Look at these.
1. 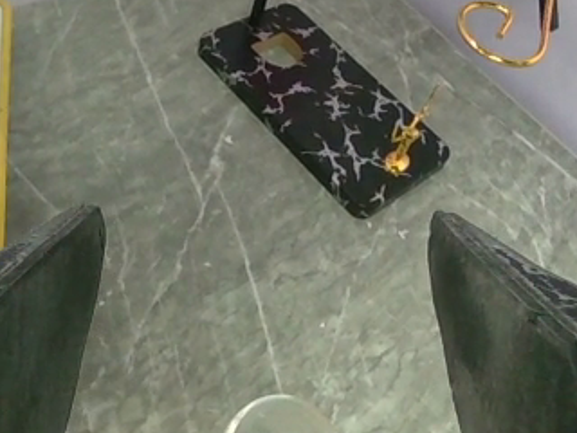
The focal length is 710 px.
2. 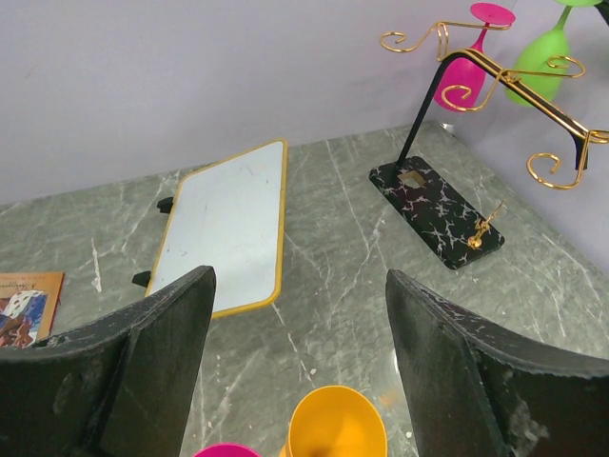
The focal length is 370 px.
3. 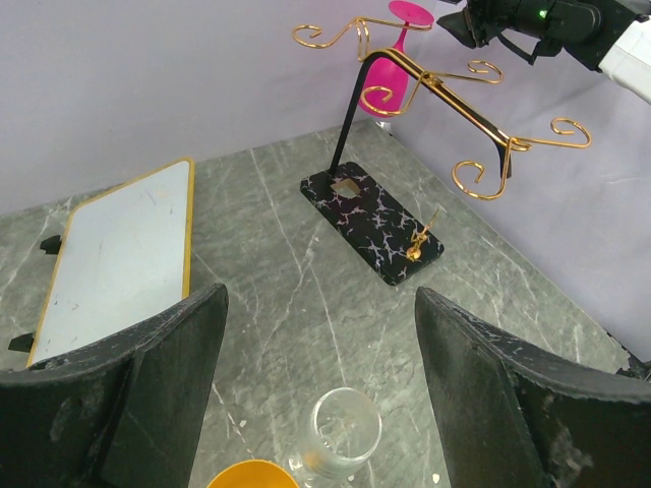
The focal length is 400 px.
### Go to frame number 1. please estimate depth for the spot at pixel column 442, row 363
60.4 centimetres

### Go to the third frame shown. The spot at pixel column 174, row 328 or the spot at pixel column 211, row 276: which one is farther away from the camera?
the spot at pixel column 211, row 276

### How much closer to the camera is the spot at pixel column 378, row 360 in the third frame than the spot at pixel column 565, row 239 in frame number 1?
15.7 centimetres

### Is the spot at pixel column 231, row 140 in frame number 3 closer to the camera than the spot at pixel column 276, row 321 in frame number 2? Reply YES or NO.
NO

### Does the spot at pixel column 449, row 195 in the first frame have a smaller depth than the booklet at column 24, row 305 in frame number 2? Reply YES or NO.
NO

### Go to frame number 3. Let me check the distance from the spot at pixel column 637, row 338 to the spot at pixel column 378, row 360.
48.4 centimetres

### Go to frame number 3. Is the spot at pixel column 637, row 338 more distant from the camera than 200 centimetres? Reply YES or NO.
NO

